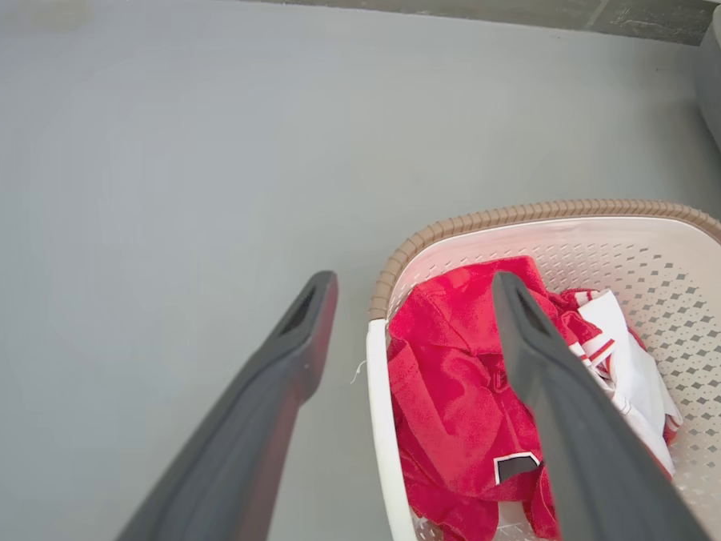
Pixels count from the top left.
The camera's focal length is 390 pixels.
Depth reading at point column 423, row 393, in centimetres?

22.0

Depth reading at point column 482, row 479, in centimetres?

22.7

Depth reading at point column 574, row 305, in centimetres?

26.8

Depth reading at point column 647, row 216, in centimetres?

24.2

